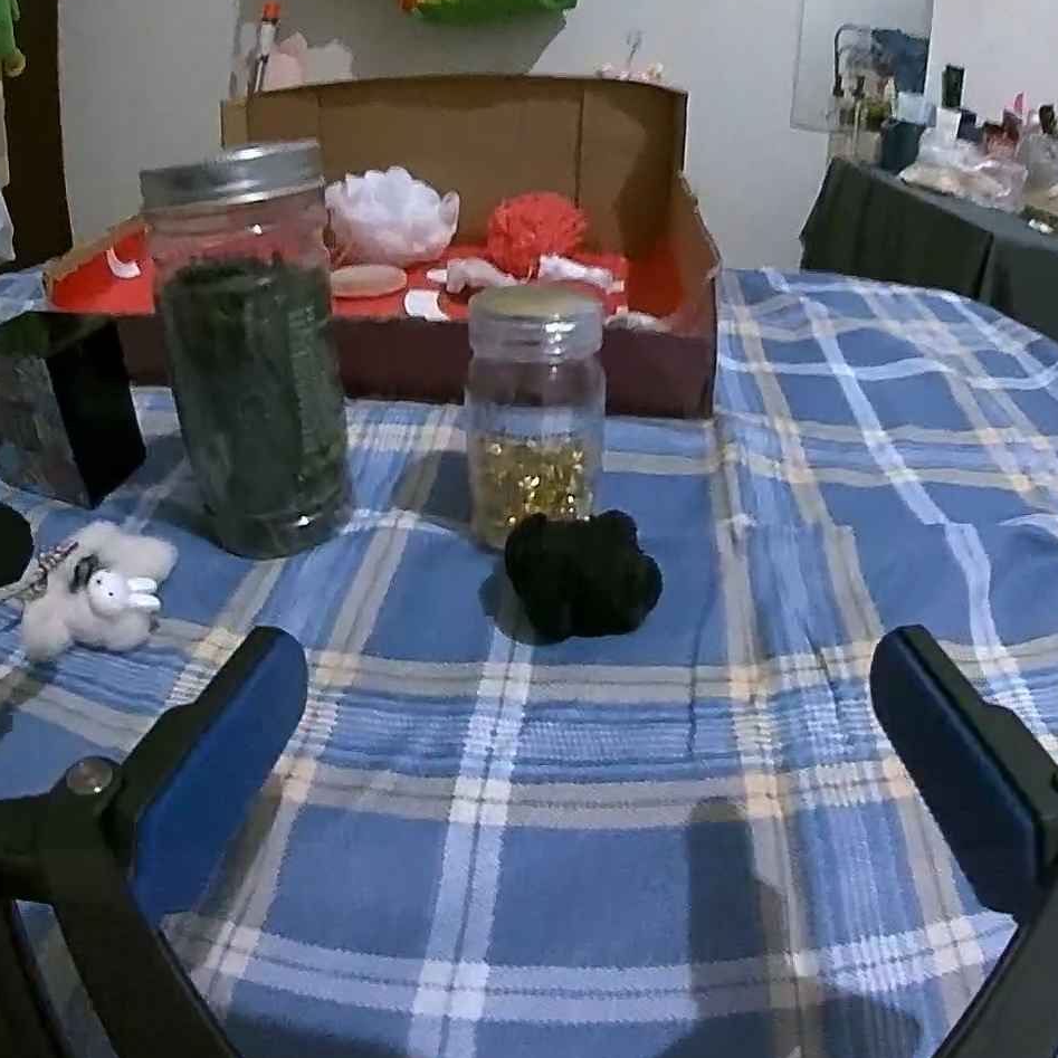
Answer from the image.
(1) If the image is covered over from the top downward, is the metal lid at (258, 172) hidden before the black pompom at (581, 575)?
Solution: yes
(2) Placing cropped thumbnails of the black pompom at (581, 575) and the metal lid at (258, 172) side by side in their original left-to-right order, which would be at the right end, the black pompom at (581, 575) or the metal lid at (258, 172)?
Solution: the black pompom
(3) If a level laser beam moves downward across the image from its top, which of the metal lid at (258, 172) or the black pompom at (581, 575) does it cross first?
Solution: the metal lid
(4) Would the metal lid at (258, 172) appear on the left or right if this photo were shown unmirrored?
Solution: left
